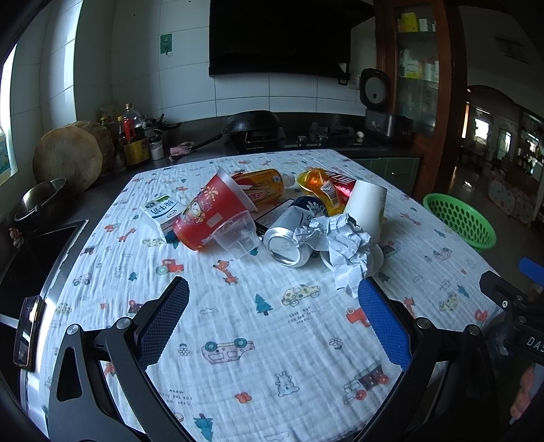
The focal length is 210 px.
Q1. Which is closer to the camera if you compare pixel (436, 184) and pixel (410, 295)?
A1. pixel (410, 295)

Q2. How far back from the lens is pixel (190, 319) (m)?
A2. 0.212 m

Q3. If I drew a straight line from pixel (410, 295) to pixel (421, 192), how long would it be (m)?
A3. 1.248 m

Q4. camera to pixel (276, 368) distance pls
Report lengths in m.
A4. 0.168 m

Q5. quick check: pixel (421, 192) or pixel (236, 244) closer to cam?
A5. pixel (236, 244)

